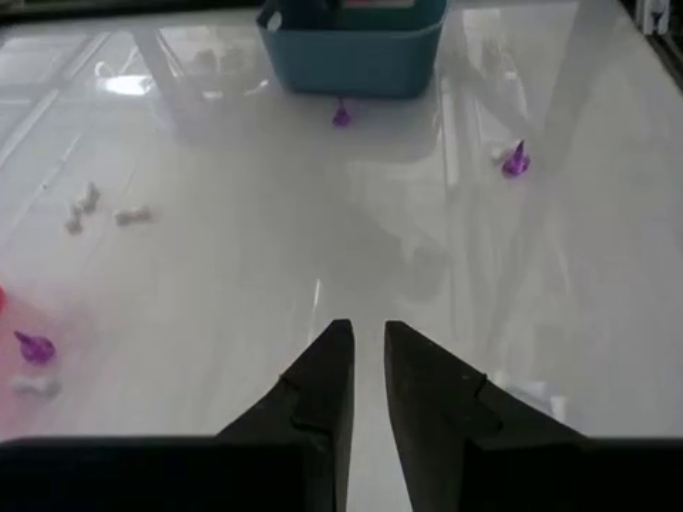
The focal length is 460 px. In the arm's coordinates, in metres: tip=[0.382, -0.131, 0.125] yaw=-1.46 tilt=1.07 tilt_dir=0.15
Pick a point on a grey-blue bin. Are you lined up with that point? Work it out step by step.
Grey-blue bin: at (366, 56)
Where the gripper would land if it went straight down: (368, 490)
Offset right in the image ≈ 0.015 m
Offset up in the image ≈ 0.297 m
Image right, in the arm's axes = (cos(yaw), sin(yaw)) = (cos(-1.46), sin(-1.46)) = (0.111, -0.994)
Image up, in the arm's axes = (-sin(yaw), cos(yaw)) = (0.994, 0.111)
Move = offset right × image right + offset up × image up = 0.015 × (0.111, -0.994) + 0.297 × (0.994, 0.111) = (0.297, 0.018) m
Target = tip + move = (0.382, -0.131) + (0.297, 0.018) = (0.679, -0.113) m
Distance to move = √(0.297² + 0.018²) = 0.298 m
Lined up (within 0.02 m)? 0.298 ≥ 0.02, so no
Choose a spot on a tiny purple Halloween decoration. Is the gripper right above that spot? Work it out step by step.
Tiny purple Halloween decoration: at (36, 347)
Where the gripper would land if it went straight down: (368, 490)
Offset right in the image ≈ -0.187 m
Offset up in the image ≈ 0.078 m
Image right, in the arm's axes = (cos(yaw), sin(yaw)) = (cos(-1.46), sin(-1.46)) = (0.111, -0.994)
Image up, in the arm's axes = (-sin(yaw), cos(yaw)) = (0.994, 0.111)
Move = offset right × image right + offset up × image up = -0.187 × (0.111, -0.994) + 0.078 × (0.994, 0.111) = (0.057, 0.195) m
Target = tip + move = (0.382, -0.131) + (0.057, 0.195) = (0.439, 0.064) m
Distance to move = √(0.057² + 0.195²) = 0.203 m
Lined up (within 0.02 m)? 0.203 ≥ 0.02, so no
